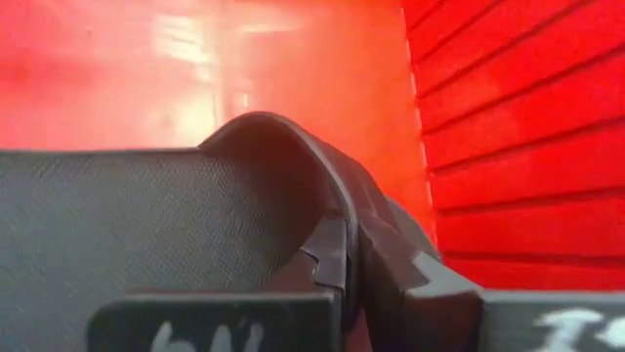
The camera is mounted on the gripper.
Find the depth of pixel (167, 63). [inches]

7.9

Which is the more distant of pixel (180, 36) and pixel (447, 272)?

pixel (180, 36)

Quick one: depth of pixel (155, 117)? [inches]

7.5

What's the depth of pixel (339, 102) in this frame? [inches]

9.8

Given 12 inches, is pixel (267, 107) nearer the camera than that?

Yes

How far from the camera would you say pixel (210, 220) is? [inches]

5.8

